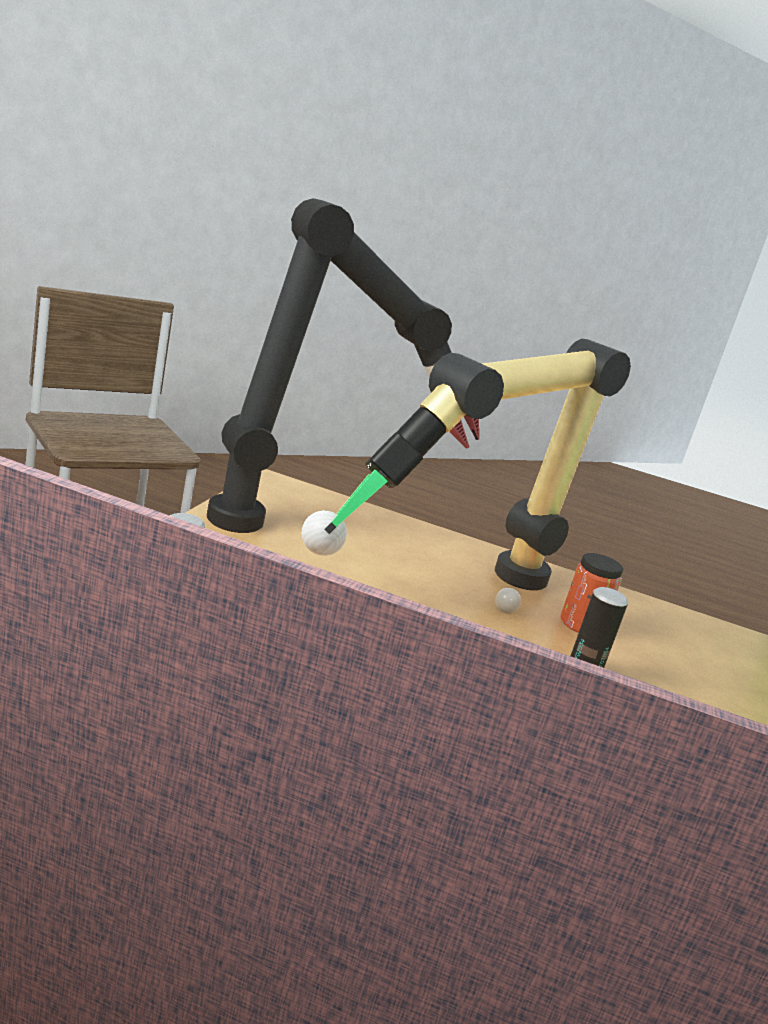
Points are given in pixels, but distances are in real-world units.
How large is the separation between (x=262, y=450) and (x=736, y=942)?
97.4 centimetres

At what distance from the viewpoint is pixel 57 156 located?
323.0 cm

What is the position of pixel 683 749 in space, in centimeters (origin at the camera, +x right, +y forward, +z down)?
(29.5, 85.0, 23.4)

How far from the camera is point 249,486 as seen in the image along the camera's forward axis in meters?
1.491

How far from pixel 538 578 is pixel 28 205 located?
266.8 centimetres

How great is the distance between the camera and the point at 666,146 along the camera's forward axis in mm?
4855

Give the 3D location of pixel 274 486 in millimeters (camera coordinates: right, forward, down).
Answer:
(-222, 1749, -52)

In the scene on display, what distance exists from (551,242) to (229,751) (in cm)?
422.4

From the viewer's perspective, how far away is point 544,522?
1.516 m

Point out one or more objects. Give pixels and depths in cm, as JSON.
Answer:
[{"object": "ball", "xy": [320, 536], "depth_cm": 123.7}]

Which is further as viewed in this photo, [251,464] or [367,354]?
[367,354]

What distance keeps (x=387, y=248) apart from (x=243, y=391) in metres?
0.984

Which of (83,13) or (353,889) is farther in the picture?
(83,13)

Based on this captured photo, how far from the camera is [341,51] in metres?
3.639

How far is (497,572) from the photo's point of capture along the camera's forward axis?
1583 millimetres

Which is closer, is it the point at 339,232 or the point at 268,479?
the point at 339,232

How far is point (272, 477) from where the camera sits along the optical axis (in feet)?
5.890

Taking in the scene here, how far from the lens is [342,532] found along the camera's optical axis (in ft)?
4.105
